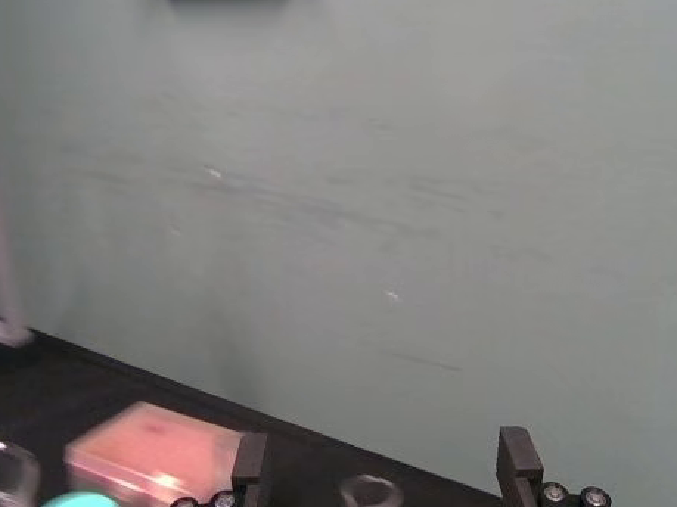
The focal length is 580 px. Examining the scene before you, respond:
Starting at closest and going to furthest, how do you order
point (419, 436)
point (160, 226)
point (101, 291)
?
point (419, 436) → point (160, 226) → point (101, 291)

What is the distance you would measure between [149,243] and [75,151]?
234 mm

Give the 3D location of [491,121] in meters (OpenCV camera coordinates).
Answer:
(0.190, -0.164, 0.713)

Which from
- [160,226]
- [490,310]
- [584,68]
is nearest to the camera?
[584,68]

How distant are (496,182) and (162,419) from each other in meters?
0.48

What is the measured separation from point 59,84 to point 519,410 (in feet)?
3.16

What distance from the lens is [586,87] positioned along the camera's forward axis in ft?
2.14

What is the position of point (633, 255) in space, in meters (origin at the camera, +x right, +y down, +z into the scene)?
(0.343, 0.003, 0.665)

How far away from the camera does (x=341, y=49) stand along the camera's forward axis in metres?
0.79

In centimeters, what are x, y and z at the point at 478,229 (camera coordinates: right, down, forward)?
(18.1, -3.2, 74.8)

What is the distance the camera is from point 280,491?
19.55 inches

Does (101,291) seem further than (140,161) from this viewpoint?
Yes

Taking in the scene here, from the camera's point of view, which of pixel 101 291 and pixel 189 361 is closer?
pixel 189 361

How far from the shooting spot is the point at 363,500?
0.44 metres

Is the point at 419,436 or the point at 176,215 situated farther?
the point at 176,215

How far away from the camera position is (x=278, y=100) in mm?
852

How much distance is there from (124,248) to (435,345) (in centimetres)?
60.7

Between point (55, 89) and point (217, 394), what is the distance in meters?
0.64

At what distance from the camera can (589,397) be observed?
28.44 inches

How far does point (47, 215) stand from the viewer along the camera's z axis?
1.16 m

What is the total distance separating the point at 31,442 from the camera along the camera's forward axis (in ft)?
1.76

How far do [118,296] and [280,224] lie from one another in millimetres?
415

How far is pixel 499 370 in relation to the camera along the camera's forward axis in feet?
2.54
